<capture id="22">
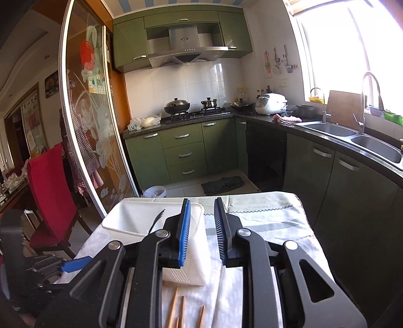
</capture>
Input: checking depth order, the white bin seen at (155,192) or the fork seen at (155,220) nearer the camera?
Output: fork
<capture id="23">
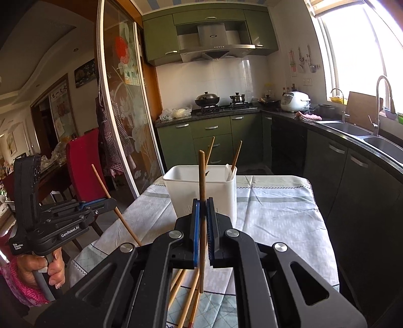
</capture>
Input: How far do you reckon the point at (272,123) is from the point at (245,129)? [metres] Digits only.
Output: 0.41
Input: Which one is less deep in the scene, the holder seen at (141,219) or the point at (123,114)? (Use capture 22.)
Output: holder seen at (141,219)
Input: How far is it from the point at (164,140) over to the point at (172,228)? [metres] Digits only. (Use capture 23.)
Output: 1.54
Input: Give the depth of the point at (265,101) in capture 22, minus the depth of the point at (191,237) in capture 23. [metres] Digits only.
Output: 1.20
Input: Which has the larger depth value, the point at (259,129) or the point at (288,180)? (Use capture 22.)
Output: point at (259,129)
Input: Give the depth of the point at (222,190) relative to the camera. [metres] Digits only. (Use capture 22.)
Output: 1.70
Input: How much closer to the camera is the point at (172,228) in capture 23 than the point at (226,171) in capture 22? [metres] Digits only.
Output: 1.56
